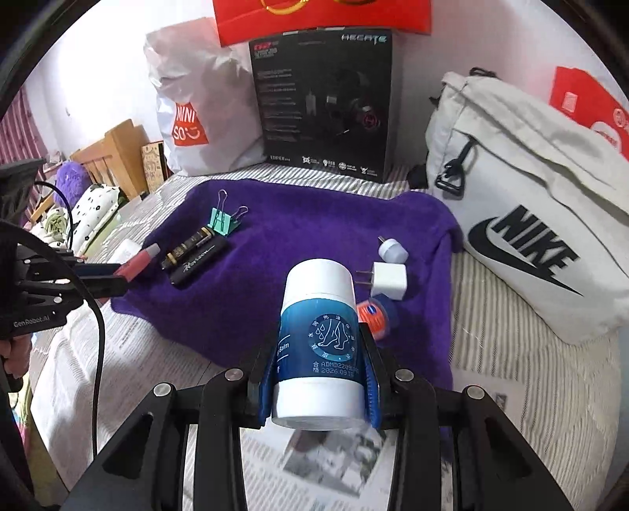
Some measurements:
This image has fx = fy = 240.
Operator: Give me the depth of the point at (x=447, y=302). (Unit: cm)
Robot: Looking through the camera, the point at (x=447, y=302) is about 17.3 centimetres away.
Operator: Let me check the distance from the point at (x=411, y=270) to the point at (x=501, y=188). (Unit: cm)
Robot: The vector from the point at (x=411, y=270) to the point at (x=501, y=188) has a length of 12.6 centimetres.
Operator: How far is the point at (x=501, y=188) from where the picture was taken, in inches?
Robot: The estimated depth of the point at (x=501, y=188) from the camera is 6.8 inches.
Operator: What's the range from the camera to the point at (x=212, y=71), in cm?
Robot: Looking through the camera, the point at (x=212, y=71) is about 24.2 centimetres away.
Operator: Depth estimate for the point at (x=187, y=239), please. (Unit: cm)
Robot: Relative to the camera, the point at (x=187, y=239) sits at a depth of 28.6 centimetres.
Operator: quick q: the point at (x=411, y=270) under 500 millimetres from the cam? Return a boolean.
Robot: true
